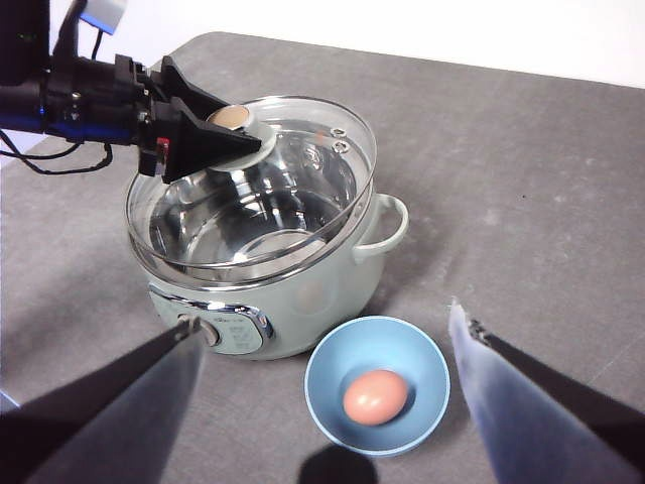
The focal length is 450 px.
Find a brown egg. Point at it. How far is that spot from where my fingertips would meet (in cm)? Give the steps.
Where the fingertips would meet: pixel (330, 328), depth ≈ 13.4 cm
Brown egg: pixel (375, 396), depth ≈ 38.4 cm
Ahead = object depth - fingertip depth = 38.4 - 13.4 = 25.0 cm
Right of the fingertips ≈ 3.8 cm
Down from the fingertips ≈ 10.6 cm
Distance = sqrt(ahead^2 + right^2 + down^2) = sqrt(25.0^2 + 3.8^2 + 10.6^2) = 27.4 cm
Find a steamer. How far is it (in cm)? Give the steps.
Location: (303, 292)
Edge pixels: (147, 281), (373, 181)
Span in pixels = sqrt((373 - 147)^2 + (281 - 181)^2) = 247 px
Actual span ≈ 21.8 cm
Distance from the camera = focal length * actual span / span in pixels = 450 * 21.8 / 247 = 39.7 cm
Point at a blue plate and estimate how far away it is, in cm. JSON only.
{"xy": [333, 368], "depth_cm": 41.8}
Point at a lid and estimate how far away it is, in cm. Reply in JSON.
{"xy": [257, 182], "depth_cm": 51.8}
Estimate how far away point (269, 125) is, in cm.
48.2
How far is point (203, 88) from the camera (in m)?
0.865
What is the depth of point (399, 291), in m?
0.500
